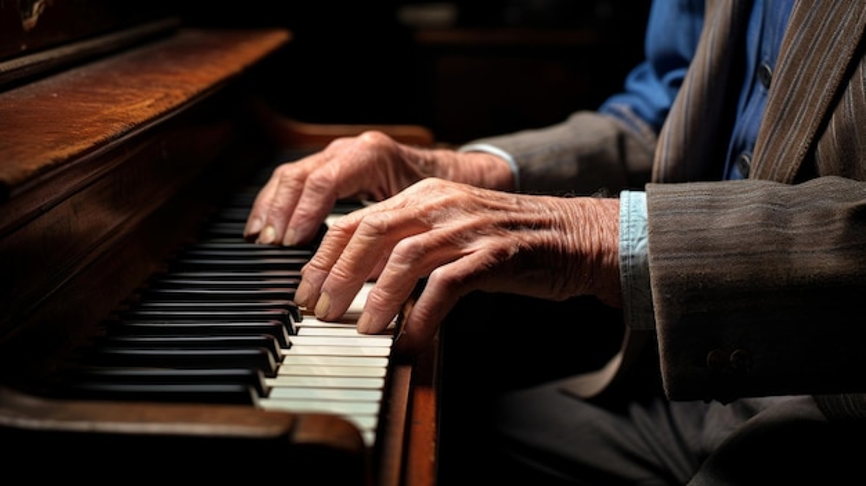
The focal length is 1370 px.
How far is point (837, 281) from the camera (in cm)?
67.2
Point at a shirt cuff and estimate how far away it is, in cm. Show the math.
Location: (635, 262)
Edges: (631, 191), (639, 328)
Size in the image = sqrt((639 - 631)^2 + (328 - 191)^2) = 137 px
Real size: about 7.2 cm
Distance from the camera = focal length * real size / size in the image = 1370 * 7.2 / 137 = 72.0 cm
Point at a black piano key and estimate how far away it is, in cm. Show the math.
Location: (166, 377)
Edges: (64, 377), (264, 378)
Size in the image = sqrt((264 - 64)^2 + (378 - 377)^2) = 200 px
Real size: about 9.1 cm
Distance from the camera = focal length * real size / size in the image = 1370 * 9.1 / 200 = 62.3 cm
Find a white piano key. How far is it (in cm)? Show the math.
Location: (324, 406)
Edges: (262, 403), (378, 409)
Size in the image = sqrt((378 - 262)^2 + (409 - 403)^2) = 116 px
Real size: about 5.2 cm
Distance from the camera = focal length * real size / size in the image = 1370 * 5.2 / 116 = 61.4 cm
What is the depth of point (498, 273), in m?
0.70
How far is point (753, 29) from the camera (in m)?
0.85
